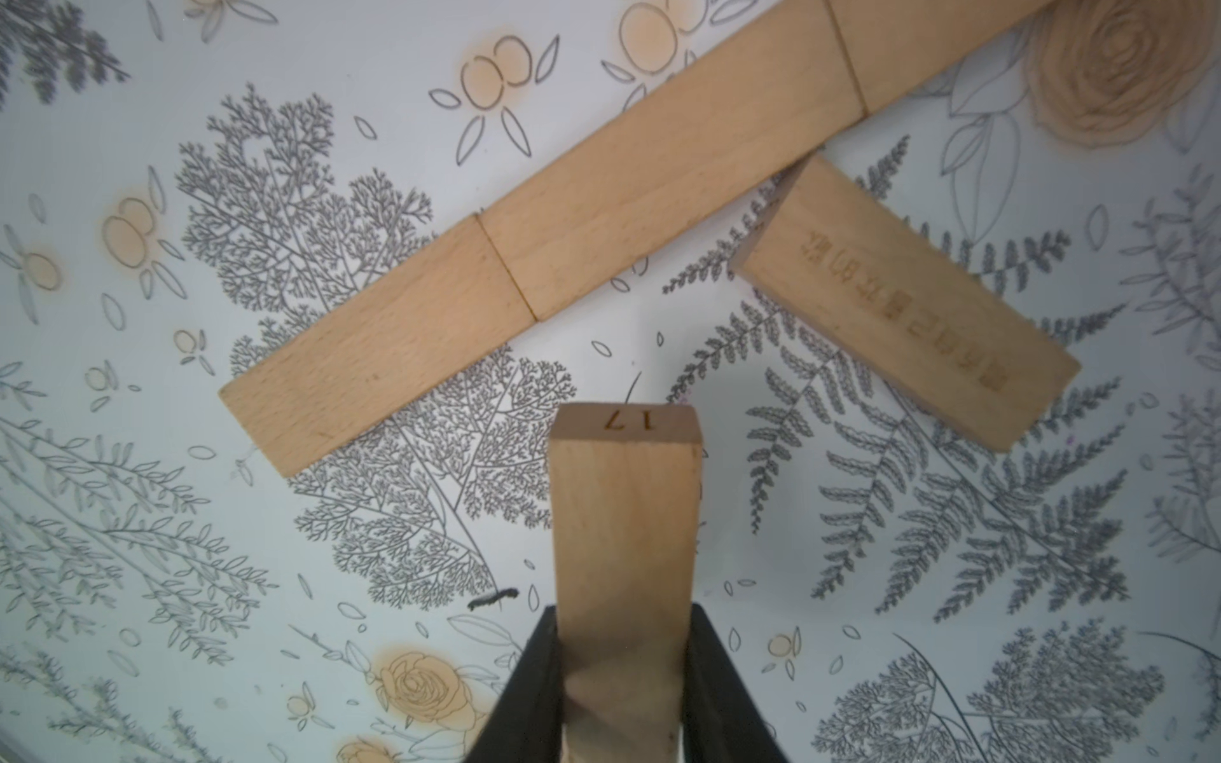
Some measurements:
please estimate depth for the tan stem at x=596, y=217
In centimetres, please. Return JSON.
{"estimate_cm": 8.8}
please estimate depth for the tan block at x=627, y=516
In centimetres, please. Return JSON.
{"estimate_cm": 7.3}
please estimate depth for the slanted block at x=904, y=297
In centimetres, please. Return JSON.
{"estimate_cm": 9.1}
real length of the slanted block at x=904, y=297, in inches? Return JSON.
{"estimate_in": 3.0}
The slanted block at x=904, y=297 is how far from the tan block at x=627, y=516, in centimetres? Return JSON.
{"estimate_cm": 7.3}
